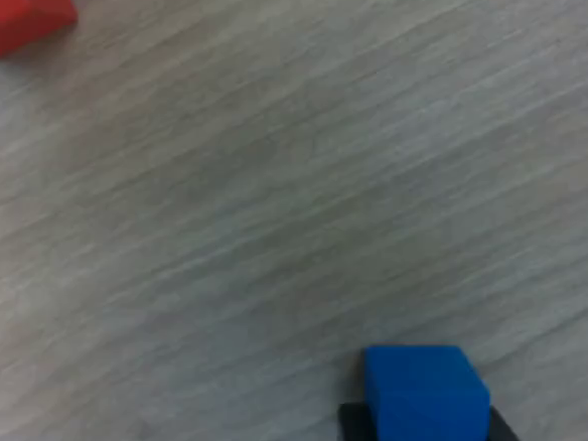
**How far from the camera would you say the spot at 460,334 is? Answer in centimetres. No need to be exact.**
around 16 centimetres

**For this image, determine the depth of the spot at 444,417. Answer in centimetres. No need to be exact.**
around 14 centimetres

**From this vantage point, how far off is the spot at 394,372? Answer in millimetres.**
around 147 millimetres

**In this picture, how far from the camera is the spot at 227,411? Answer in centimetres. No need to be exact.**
around 17 centimetres

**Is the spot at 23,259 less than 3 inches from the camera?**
no

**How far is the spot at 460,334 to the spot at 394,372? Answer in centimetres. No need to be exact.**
around 3 centimetres

